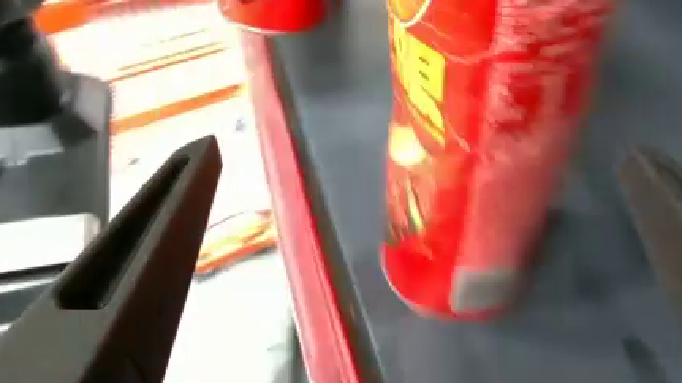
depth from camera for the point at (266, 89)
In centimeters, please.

About 34.7 cm

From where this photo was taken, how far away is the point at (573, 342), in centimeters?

About 22.9 cm

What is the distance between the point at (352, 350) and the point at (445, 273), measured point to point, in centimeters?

About 6.0 cm

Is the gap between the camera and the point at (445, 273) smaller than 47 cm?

Yes

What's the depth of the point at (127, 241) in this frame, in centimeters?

About 9.4 cm

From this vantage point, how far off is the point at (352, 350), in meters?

About 0.236 m

